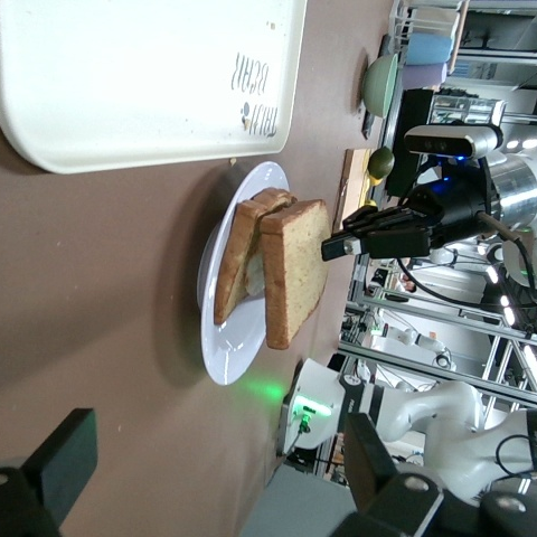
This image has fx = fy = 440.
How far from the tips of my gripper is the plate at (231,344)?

around 26.9cm

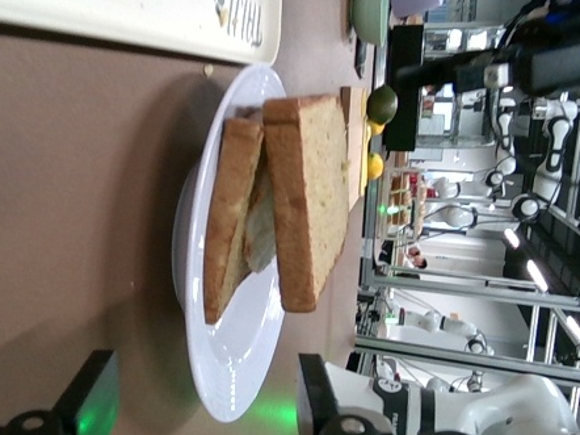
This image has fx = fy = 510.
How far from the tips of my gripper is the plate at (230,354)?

around 15.7cm

